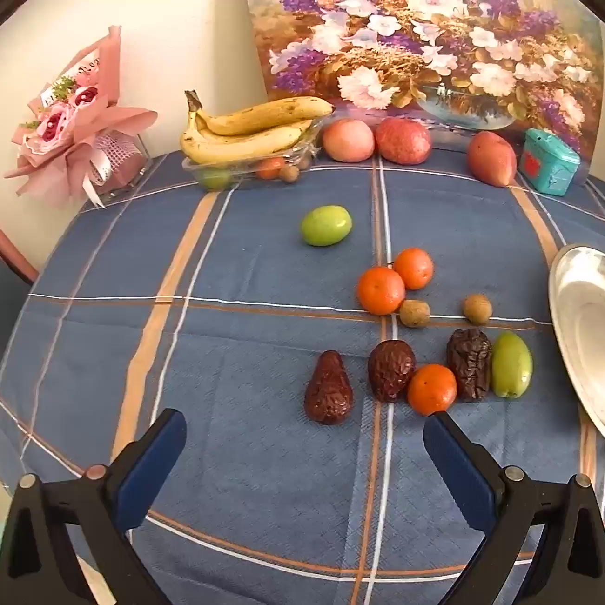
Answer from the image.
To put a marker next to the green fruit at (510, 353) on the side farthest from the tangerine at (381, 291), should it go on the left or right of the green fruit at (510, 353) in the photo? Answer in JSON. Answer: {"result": "right"}
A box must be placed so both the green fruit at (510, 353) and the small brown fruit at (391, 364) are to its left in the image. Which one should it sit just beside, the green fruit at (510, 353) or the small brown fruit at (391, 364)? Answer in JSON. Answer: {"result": "the green fruit"}
